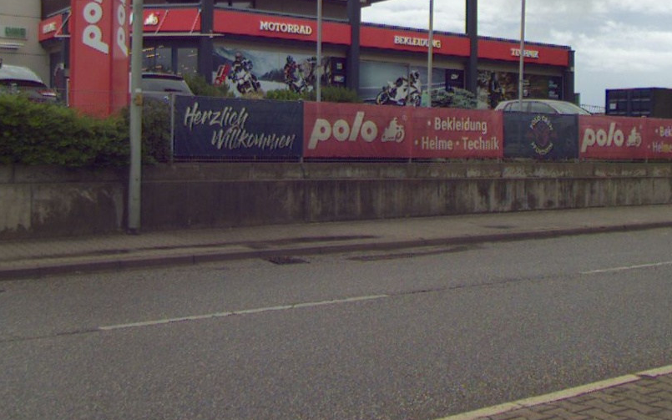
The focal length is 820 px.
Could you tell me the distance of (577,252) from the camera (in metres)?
11.3

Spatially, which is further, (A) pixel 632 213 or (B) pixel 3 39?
(B) pixel 3 39

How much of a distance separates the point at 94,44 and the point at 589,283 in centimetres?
819

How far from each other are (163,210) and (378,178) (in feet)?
14.5

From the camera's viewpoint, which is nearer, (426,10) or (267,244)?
(267,244)

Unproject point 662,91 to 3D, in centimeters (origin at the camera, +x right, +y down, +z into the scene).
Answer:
(1470, -525, 3849)

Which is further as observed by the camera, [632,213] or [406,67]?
[406,67]

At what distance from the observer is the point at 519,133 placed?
17792mm

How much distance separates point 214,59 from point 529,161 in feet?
55.8

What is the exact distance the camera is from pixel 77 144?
11.8 m

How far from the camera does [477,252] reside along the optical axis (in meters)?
11.2

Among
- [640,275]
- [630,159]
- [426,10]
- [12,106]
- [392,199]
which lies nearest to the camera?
[640,275]

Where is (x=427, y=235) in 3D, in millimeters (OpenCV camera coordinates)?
(1396, 376, 13122)

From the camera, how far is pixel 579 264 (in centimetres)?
1026

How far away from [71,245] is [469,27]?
31270 mm

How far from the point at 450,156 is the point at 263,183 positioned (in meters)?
4.50

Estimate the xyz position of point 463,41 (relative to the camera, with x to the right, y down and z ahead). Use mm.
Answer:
(6035, -7729, 39329)

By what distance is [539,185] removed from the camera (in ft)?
59.3

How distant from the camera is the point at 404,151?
1593 cm

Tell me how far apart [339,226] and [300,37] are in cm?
2159

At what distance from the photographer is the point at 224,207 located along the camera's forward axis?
13404 millimetres

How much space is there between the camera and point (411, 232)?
1303cm

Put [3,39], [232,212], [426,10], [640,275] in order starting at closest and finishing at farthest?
[640,275] < [232,212] < [426,10] < [3,39]
